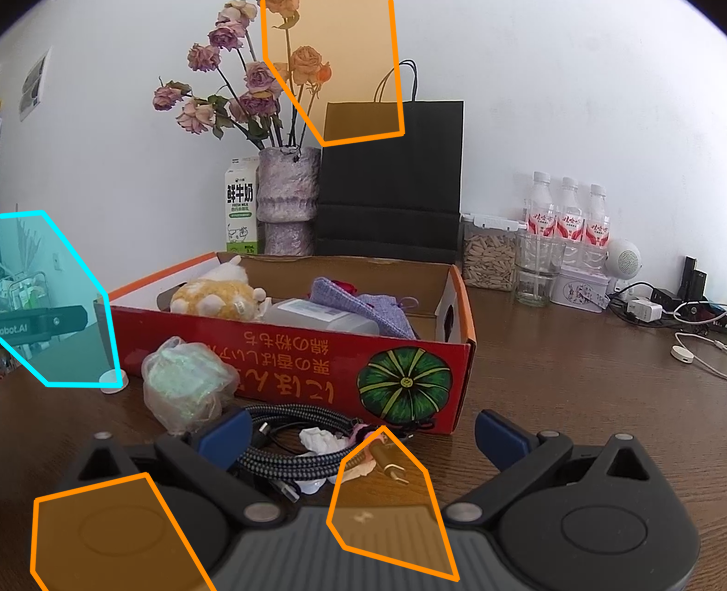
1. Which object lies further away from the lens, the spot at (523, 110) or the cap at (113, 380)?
The spot at (523, 110)
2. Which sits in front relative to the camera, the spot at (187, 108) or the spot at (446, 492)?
The spot at (446, 492)
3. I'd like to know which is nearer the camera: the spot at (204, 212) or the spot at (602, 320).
The spot at (602, 320)
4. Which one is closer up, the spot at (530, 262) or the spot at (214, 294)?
The spot at (214, 294)
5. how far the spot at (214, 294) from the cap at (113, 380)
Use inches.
Roughly 5.0 inches
